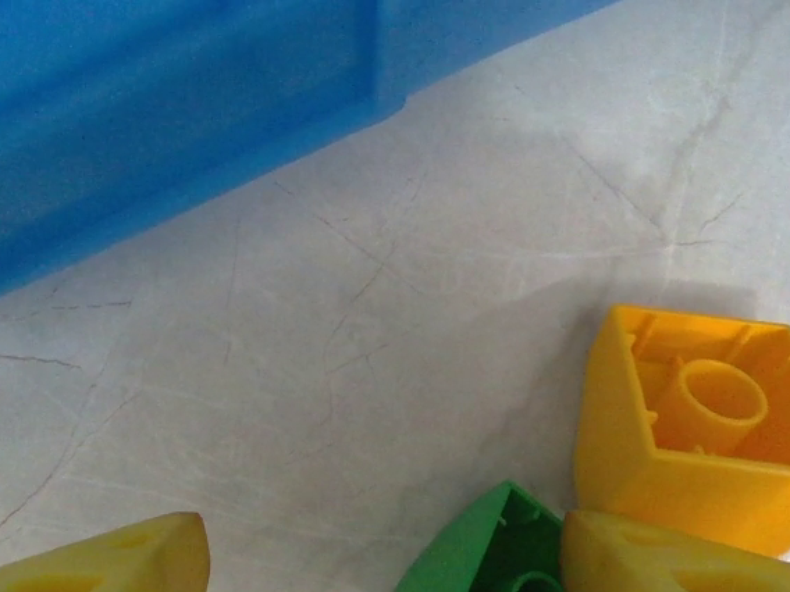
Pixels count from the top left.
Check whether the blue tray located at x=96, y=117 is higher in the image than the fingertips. yes
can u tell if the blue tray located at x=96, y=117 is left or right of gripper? left
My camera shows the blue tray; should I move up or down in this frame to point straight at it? up
